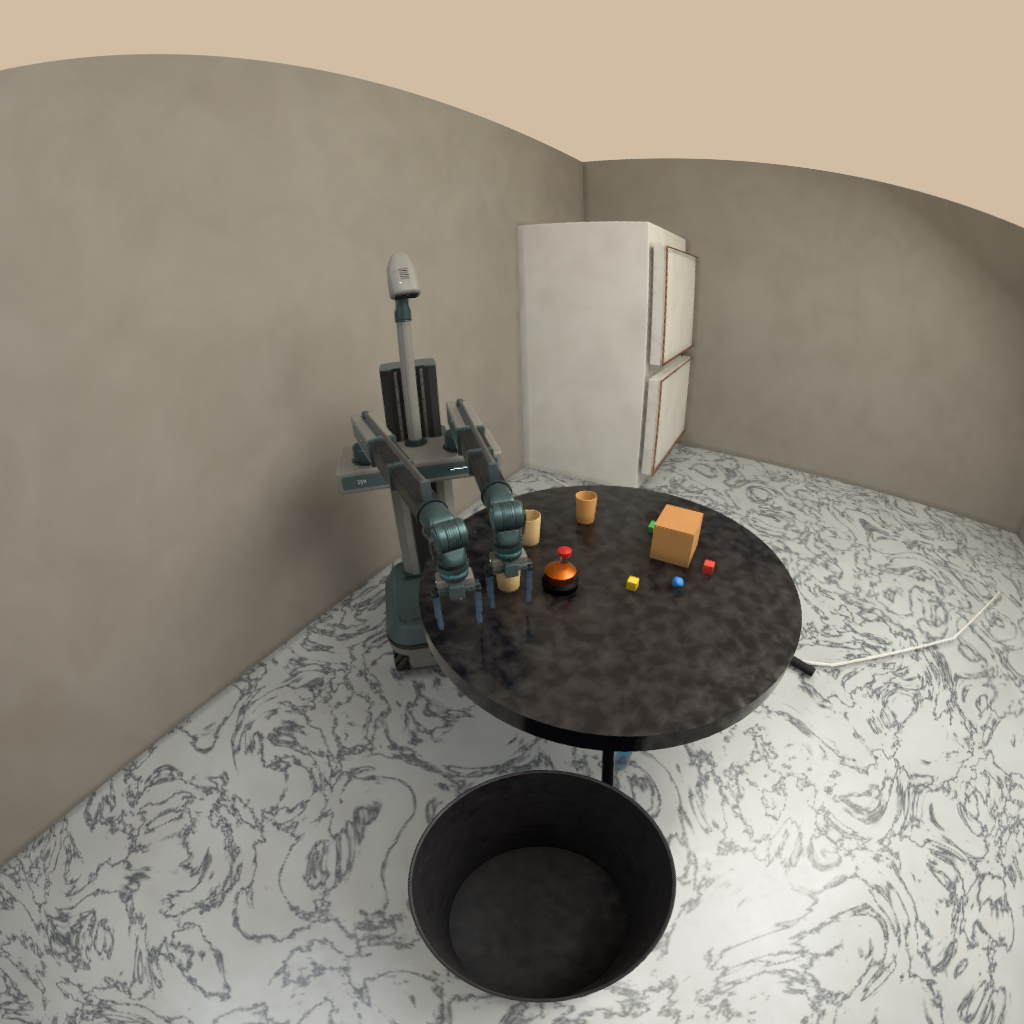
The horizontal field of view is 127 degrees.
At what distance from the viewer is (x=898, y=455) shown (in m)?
3.012

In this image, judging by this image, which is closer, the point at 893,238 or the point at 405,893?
the point at 405,893

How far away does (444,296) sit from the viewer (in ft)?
8.024

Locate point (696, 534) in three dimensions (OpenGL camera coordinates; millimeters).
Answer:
(537, -65, -1274)

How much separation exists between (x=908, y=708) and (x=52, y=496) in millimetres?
3478

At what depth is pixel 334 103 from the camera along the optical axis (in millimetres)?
1398

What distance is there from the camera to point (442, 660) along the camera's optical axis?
1025 mm

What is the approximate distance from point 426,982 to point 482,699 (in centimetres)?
94.4

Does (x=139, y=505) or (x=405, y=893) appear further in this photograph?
(x=139, y=505)

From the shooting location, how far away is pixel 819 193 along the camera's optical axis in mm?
2471

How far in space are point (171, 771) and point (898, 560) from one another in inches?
166.52

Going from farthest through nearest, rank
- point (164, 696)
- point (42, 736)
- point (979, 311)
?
1. point (979, 311)
2. point (164, 696)
3. point (42, 736)

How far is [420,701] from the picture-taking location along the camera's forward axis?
176.9 centimetres

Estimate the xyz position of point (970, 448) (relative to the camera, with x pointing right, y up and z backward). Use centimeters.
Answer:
(394.2, 54.6, -255.7)

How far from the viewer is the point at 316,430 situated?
6.433 ft

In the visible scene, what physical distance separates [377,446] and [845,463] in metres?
3.906

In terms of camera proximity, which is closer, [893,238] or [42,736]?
[42,736]

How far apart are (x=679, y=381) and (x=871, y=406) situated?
5.718ft

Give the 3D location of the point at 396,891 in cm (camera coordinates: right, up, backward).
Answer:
(-35.7, -117.4, -106.4)

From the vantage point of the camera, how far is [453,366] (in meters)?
2.688

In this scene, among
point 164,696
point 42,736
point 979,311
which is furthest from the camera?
point 979,311

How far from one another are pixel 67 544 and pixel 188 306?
94.6 centimetres

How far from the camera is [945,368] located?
8.107 ft
